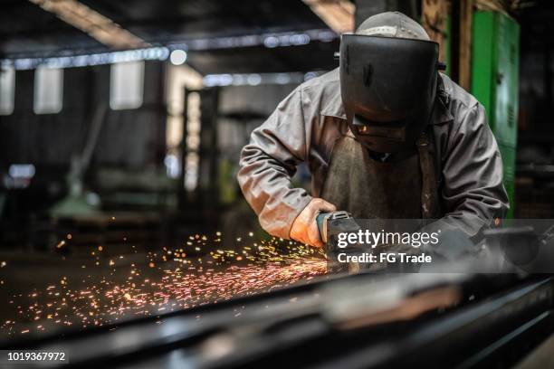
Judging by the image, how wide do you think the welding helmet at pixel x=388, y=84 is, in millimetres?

Roughly 218 millimetres.

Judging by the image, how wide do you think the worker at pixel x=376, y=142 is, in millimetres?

Roughly 502 millimetres.

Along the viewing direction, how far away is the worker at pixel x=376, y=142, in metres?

2.119 metres.

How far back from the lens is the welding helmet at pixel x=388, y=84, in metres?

Close to 1.966 metres.

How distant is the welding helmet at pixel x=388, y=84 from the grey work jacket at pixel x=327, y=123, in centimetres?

Looks like 42.5 centimetres.

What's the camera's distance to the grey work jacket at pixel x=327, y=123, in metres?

2.370 metres or so.

